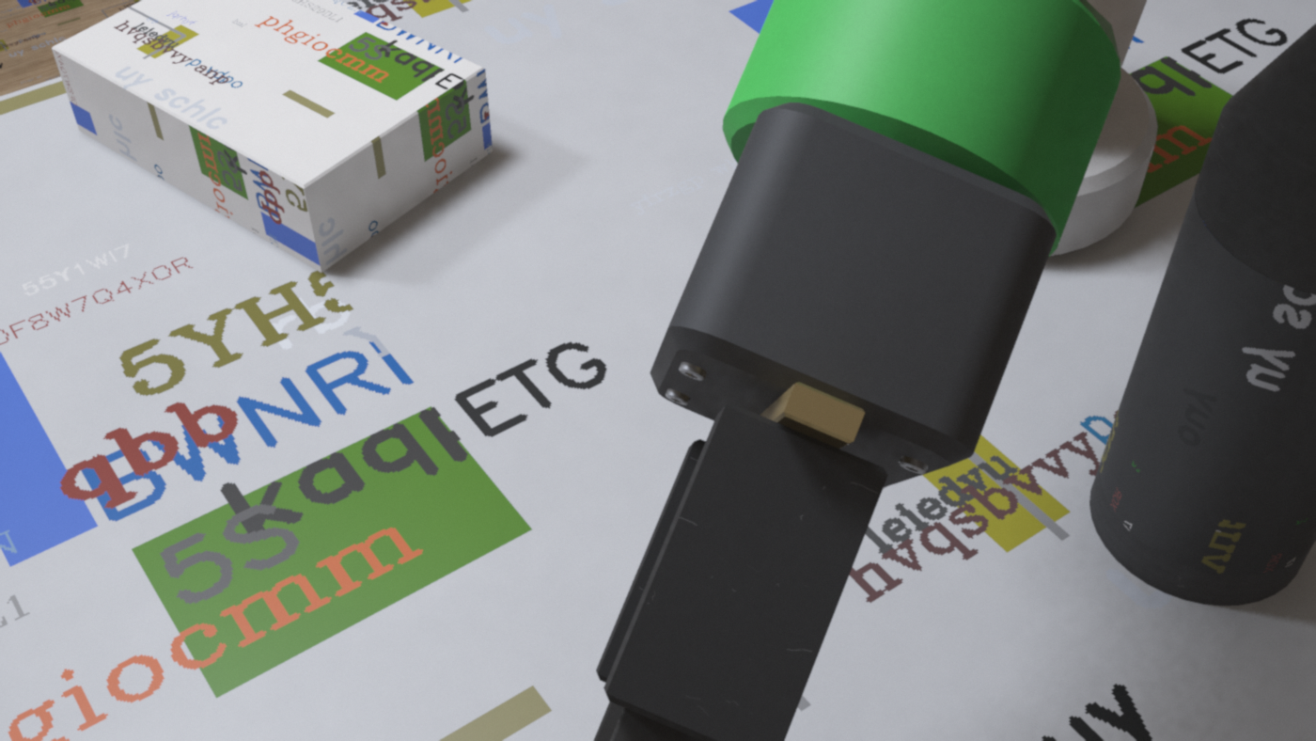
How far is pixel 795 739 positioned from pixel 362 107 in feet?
0.921

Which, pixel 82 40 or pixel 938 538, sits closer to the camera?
pixel 938 538

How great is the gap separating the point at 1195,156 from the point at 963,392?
389mm

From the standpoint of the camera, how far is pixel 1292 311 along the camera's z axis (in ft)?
1.143

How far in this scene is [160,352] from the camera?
499 mm

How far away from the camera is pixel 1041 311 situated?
517 millimetres

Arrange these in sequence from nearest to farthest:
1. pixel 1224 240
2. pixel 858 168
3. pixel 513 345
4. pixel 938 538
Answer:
pixel 858 168 < pixel 1224 240 < pixel 938 538 < pixel 513 345

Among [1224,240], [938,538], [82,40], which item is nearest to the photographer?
[1224,240]

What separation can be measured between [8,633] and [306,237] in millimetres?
171

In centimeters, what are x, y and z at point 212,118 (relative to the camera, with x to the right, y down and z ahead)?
(-16.2, -9.2, 52.6)

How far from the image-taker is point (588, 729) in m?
0.397

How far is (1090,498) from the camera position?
45.4 cm

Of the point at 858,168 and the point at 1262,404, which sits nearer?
the point at 858,168

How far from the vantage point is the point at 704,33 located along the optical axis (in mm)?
642

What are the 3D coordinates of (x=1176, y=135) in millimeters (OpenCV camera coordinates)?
(212, -96, 591)

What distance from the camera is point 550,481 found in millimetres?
459

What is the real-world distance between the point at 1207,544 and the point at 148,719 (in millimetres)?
300

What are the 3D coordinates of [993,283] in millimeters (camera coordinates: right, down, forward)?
(56, -15, 244)

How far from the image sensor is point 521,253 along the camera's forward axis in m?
0.537

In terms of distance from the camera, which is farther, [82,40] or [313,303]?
[82,40]

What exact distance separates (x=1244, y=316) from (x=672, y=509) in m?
0.162

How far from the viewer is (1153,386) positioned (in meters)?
0.398

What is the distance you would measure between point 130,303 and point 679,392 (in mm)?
300
